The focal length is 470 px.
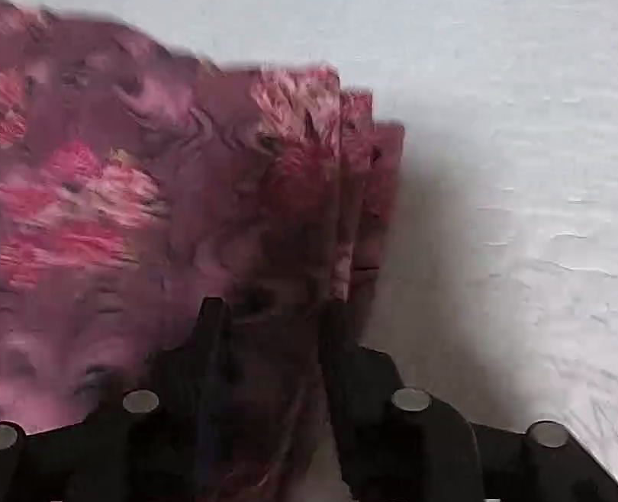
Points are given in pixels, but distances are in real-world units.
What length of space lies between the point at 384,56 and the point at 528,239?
10.3cm

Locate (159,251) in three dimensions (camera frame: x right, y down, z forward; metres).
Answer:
(-0.042, 0.001, 0.128)

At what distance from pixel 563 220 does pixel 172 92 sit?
0.145m

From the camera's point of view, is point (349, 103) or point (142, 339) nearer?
point (142, 339)

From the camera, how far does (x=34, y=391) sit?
0.111 metres

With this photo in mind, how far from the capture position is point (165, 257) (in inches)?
5.03

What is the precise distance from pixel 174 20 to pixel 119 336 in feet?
0.631

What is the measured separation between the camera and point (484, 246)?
153 millimetres

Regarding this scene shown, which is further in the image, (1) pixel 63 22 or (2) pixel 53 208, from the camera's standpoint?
(1) pixel 63 22

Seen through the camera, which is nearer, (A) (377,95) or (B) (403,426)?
(B) (403,426)

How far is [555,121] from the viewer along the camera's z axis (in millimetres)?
167

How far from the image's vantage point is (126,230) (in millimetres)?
127

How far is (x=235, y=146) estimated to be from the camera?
0.478 feet

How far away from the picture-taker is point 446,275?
151mm

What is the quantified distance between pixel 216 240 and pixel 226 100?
5.1 centimetres

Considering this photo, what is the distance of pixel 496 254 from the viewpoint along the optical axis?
0.495 ft

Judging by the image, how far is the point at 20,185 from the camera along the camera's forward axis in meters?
0.135

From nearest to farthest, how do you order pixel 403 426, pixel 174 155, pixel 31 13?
pixel 403 426 < pixel 174 155 < pixel 31 13

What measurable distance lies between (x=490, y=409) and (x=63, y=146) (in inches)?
6.37

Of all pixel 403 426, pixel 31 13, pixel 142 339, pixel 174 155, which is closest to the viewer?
pixel 403 426

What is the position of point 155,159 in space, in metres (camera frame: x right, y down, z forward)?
(-0.047, -0.027, 0.136)

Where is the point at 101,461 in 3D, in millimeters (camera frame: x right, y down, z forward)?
(-31, 35, 63)

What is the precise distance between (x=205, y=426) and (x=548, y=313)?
0.114 metres
